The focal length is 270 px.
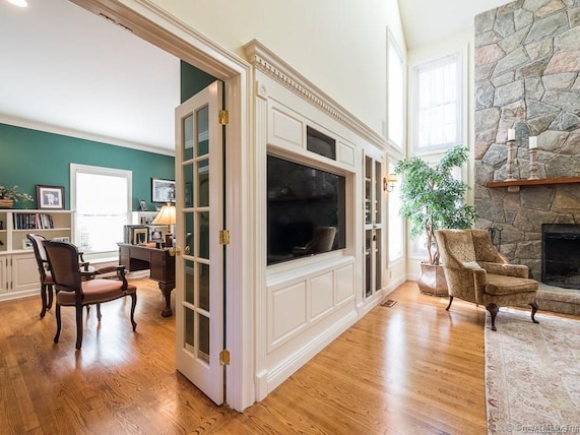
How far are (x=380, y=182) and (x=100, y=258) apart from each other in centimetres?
522

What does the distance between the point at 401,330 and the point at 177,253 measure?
7.93ft

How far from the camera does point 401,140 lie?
5.02 m

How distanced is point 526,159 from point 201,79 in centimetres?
470

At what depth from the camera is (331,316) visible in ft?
8.78

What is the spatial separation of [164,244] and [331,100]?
2.89 meters

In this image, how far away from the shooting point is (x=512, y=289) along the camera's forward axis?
295 centimetres

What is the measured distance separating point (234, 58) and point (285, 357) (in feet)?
6.88

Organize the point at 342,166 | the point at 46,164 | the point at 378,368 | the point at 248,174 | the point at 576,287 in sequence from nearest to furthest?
the point at 248,174 < the point at 378,368 < the point at 342,166 < the point at 576,287 < the point at 46,164

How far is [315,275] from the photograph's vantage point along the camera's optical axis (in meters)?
2.40

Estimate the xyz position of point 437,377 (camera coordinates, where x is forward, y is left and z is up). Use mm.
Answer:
(2050, -1114, -1210)

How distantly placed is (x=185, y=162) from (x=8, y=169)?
4.13 meters

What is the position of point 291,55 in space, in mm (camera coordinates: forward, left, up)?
(2121, -7, 1276)

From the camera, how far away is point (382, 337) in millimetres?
2736

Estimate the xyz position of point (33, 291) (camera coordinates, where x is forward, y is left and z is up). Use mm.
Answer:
(4161, 4007, -1147)

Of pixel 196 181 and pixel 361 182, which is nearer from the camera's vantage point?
pixel 196 181

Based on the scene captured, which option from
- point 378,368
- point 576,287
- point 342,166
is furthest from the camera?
point 576,287

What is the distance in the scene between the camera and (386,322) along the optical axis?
10.2ft

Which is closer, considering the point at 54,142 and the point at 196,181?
the point at 196,181

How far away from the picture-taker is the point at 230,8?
5.32 feet

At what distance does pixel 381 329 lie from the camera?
115 inches

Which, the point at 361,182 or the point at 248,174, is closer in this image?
the point at 248,174

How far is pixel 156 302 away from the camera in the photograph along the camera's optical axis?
380 cm
